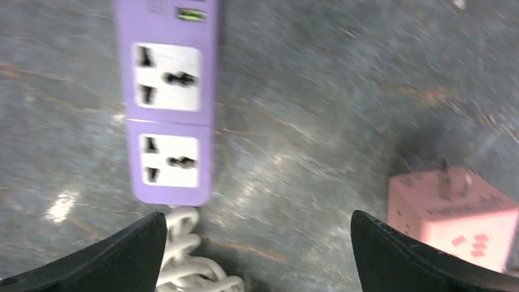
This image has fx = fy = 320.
The plug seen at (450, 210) lands on which side, right or left, if the image is flipped top-to-bottom? right
After spinning the image a full circle, would the plug lie left or right of centre? right
To get the purple power strip centred in the shot as soon as possible, should the camera turn right or left? left
To extend this photo's scene beyond the gripper, continuing away from the purple power strip, should I add canvas on the right or left edge? right
